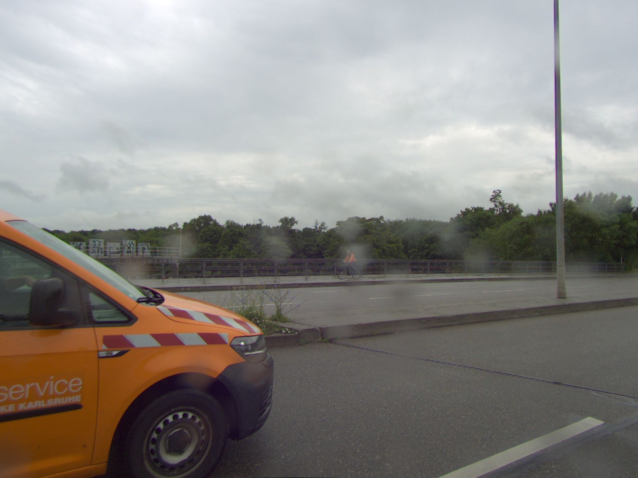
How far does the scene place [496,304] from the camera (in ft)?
28.6

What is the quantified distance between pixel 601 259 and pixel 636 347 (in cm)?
5006

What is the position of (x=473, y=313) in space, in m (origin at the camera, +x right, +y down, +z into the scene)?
(3.14, 1.47, 8.20)

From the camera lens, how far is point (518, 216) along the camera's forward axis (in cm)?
4781

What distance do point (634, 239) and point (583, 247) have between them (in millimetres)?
8937

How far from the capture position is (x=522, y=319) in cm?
797

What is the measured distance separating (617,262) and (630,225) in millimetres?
5781

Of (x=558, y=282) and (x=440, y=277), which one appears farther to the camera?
(x=440, y=277)

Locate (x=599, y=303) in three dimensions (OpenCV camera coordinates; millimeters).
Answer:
(7422, 1659, 10851)

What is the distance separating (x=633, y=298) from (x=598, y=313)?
14.1 ft

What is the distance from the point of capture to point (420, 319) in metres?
7.33

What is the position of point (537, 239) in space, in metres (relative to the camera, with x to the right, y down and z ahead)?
(28.73, 0.04, 53.42)

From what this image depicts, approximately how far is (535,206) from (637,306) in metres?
46.6

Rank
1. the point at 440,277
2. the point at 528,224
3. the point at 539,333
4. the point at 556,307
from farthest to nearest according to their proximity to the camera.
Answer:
the point at 528,224 > the point at 440,277 > the point at 556,307 > the point at 539,333

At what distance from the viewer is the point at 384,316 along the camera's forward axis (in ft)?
22.8

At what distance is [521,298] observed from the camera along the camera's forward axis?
32.3 feet

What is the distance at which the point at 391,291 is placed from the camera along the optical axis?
46.1ft

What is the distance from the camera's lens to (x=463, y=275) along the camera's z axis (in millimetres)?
27098

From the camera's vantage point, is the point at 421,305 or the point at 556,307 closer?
the point at 421,305

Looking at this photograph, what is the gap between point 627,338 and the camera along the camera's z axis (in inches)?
264

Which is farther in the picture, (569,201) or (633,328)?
(569,201)

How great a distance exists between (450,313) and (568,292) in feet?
18.0

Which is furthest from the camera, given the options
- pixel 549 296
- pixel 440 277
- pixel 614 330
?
pixel 440 277
